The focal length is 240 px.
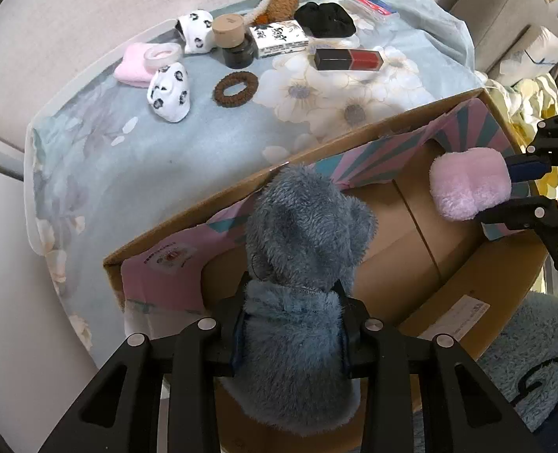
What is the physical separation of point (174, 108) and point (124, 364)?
0.812ft

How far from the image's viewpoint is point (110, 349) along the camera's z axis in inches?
8.26

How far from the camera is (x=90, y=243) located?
228mm

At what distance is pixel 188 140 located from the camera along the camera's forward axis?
236mm

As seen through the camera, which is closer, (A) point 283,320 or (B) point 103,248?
(A) point 283,320

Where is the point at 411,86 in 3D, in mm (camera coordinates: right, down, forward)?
(176, -190, 251)

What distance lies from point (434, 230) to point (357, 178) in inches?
4.68

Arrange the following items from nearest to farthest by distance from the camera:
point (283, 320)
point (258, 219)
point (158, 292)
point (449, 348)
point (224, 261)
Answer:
point (449, 348) → point (283, 320) → point (258, 219) → point (158, 292) → point (224, 261)

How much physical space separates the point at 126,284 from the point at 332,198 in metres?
0.121

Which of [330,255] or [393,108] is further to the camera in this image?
[393,108]

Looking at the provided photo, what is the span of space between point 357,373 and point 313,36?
0.364 metres

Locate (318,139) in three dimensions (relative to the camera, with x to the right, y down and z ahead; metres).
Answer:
(0.041, -0.091, 0.240)

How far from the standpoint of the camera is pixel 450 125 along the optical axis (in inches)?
7.71

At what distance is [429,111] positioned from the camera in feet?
0.492

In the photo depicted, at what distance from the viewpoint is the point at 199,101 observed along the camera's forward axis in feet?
0.786

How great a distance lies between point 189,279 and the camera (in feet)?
0.603

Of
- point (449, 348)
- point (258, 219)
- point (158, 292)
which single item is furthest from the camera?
point (158, 292)

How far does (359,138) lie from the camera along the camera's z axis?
0.454ft

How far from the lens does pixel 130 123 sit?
234 mm

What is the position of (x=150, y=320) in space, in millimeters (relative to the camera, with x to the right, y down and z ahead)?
(-78, 56, 123)

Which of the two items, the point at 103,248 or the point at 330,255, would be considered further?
the point at 103,248

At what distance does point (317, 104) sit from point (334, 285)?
0.217 m

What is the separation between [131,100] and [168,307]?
25.9 cm
